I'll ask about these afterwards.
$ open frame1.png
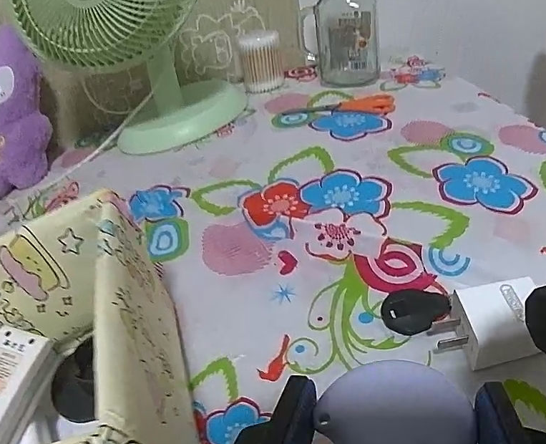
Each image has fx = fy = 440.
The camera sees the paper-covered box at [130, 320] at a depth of 6.4 inches.
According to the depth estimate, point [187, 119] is 19.3 inches from the camera.
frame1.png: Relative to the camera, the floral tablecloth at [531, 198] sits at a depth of 11.5 inches.
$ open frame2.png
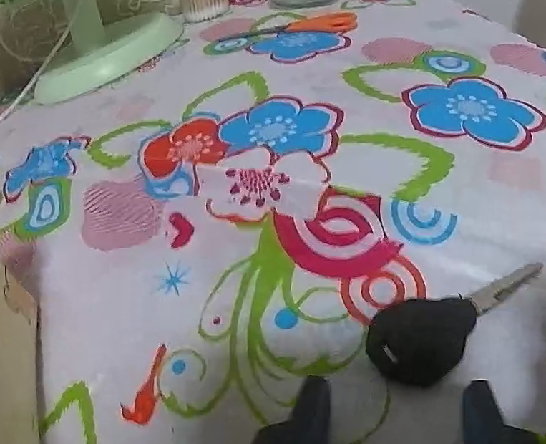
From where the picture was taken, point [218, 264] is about 7.0 inches away.
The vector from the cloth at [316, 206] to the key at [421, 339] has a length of 3.3 inches.
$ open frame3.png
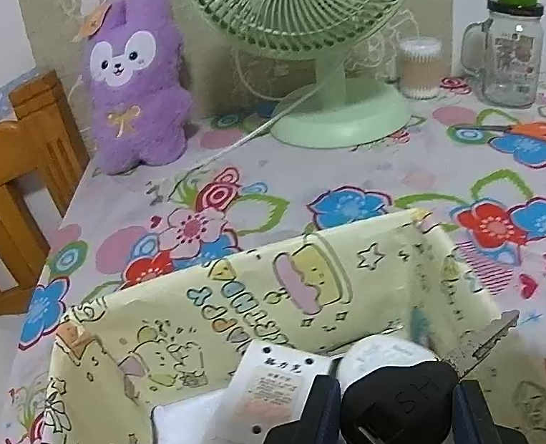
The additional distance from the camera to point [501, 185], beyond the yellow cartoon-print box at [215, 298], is 6.1 inches.
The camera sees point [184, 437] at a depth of 9.0 inches.
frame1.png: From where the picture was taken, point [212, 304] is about 10.9 inches away.
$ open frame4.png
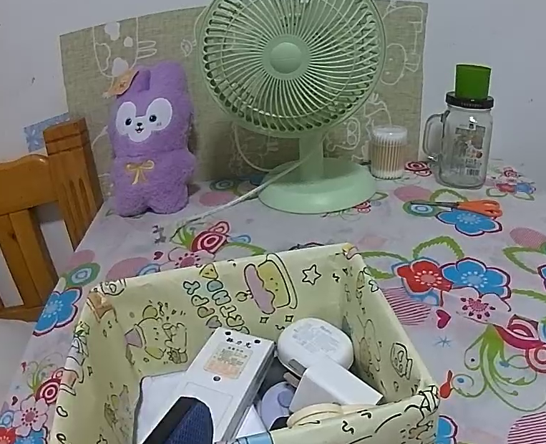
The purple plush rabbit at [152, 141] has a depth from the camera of 23.6 inches.
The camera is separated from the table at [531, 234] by 18.8 inches.
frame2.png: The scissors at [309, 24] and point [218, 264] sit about 11.0 inches from each other.
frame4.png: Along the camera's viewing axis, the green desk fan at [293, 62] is 17.9 inches out.
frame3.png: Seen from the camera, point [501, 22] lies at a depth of 17.3 inches.
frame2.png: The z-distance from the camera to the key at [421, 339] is 4.8 inches.
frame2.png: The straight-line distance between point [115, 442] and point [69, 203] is 5.9 inches.
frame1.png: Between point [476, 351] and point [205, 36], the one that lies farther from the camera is point [205, 36].
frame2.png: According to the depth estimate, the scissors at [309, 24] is 14.6 inches from the camera.
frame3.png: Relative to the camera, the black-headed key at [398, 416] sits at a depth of 4.2 inches.
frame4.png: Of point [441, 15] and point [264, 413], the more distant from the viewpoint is point [441, 15].
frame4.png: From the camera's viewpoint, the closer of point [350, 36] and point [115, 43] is point [350, 36].
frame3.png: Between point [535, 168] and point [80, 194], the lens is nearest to point [535, 168].
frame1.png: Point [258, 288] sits 10.9 inches from the camera.
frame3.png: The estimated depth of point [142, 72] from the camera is 18.8 inches.
